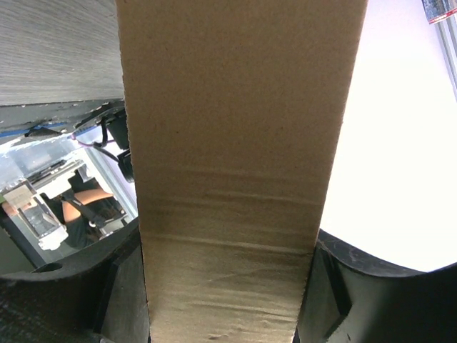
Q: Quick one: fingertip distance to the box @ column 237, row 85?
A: Distance is 3.6in.
